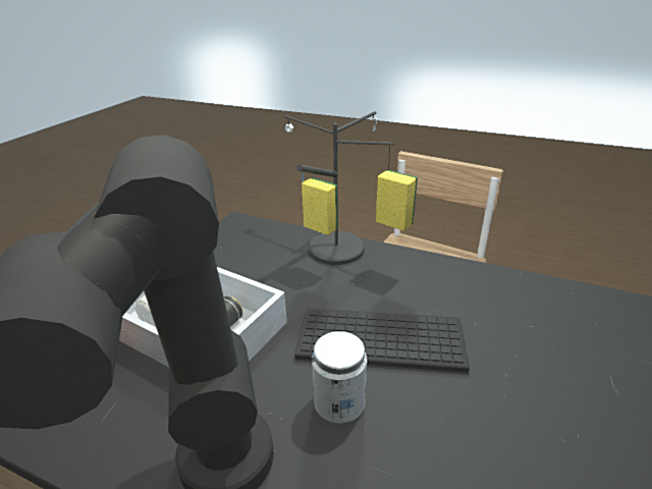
1. Need depth of the sponge at (320,206) from the camera.
926 mm
2. The jar at (339,377) or the keyboard at (390,338): which one is farther away from the camera?
The keyboard
3. Roughly how far is the jar at (339,377) from the keyboard at (390,338) in the actual scene?
211 mm
